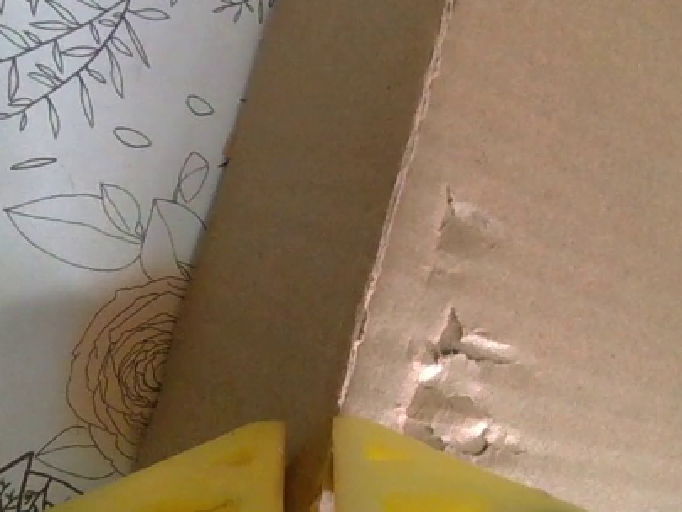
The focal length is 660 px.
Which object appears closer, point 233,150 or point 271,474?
point 271,474

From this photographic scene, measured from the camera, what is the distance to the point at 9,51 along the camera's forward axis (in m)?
0.11

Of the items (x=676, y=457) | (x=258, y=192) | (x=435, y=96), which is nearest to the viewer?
(x=435, y=96)

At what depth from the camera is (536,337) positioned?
0.379 feet

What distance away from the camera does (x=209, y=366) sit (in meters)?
0.12

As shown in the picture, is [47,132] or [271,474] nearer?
[271,474]

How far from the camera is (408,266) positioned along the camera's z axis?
0.317ft

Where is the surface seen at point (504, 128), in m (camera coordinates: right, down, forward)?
(0.026, -0.020, 0.105)

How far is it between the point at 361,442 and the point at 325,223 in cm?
3.4

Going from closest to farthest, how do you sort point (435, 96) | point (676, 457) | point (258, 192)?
point (435, 96), point (258, 192), point (676, 457)

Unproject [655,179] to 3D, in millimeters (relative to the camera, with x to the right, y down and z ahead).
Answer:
(62, -15, 132)

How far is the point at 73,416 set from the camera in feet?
0.41

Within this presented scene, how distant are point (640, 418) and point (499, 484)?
0.07 metres

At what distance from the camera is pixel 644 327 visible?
0.440 ft

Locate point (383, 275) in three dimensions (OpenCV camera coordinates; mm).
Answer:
(6, 3, 94)

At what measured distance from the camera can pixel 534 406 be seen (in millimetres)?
117

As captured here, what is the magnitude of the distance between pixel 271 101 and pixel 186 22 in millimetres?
24

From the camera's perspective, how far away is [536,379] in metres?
0.12

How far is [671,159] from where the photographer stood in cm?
13.5

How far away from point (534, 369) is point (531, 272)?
0.67 inches

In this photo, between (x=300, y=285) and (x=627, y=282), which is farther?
(x=627, y=282)

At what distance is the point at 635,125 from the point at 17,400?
127 millimetres

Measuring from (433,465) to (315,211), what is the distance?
0.04m
